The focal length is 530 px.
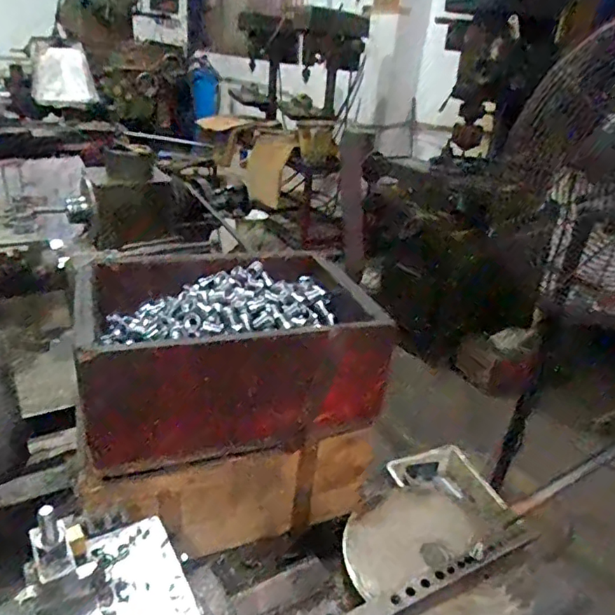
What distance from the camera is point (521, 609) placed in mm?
514

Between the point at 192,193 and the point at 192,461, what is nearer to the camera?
the point at 192,461

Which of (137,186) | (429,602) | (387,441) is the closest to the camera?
(429,602)

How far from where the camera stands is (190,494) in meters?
0.621

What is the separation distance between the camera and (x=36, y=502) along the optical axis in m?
0.778

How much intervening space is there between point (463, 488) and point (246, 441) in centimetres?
38.8

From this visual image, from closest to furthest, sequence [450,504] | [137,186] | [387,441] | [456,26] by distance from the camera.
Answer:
[450,504] < [387,441] < [137,186] < [456,26]

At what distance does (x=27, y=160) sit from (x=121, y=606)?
2.640 m

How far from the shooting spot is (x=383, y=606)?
48.0cm

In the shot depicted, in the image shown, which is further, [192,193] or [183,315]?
[192,193]

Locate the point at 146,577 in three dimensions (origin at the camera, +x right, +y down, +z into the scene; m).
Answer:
(-0.134, 0.224, 0.438)

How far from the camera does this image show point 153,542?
1.537ft

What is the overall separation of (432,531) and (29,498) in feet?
1.888

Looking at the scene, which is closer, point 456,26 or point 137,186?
point 137,186

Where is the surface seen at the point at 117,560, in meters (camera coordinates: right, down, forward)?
(-0.162, 0.216, 0.450)

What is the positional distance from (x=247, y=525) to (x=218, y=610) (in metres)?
0.214

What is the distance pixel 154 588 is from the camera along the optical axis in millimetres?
430

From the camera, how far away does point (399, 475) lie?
0.800 m

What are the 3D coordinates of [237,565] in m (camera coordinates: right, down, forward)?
(-0.089, 0.331, 0.678)

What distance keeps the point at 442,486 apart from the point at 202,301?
18.36 inches

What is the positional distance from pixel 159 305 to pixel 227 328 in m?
0.101

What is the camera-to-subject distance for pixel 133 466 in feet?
1.897

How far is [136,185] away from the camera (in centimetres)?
124.4
